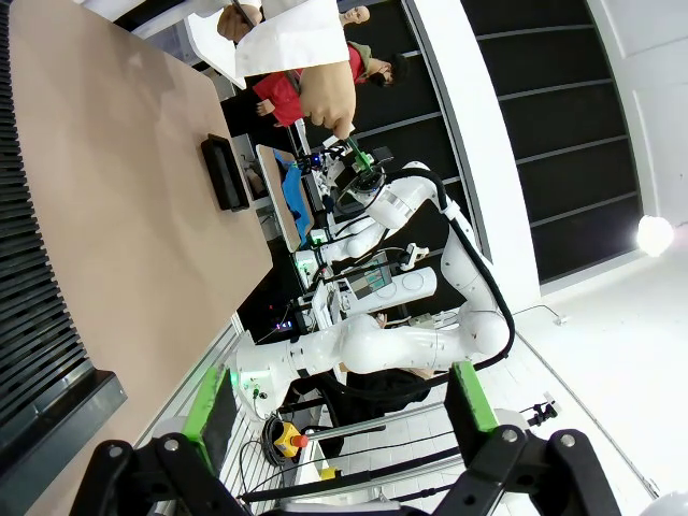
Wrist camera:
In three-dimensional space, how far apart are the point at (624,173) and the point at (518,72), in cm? 217 cm.
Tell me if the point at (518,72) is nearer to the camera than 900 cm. Yes.
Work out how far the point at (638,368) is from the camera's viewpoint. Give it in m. 2.85 m.
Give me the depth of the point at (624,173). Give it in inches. 179 in.
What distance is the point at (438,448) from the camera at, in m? 3.28 m.
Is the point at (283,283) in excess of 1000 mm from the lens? Yes.
